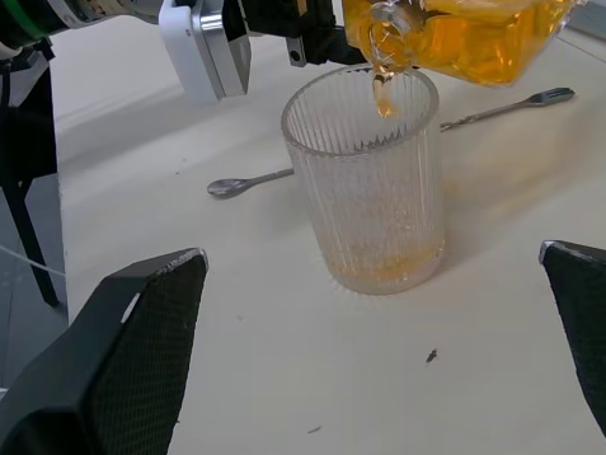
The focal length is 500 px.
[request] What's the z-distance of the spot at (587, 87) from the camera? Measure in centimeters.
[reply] 33.1
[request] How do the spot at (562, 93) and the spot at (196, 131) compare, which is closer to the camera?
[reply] spot at (562, 93)
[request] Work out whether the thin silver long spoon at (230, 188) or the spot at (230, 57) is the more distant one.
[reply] thin silver long spoon at (230, 188)
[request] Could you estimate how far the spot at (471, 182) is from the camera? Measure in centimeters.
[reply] 29.4
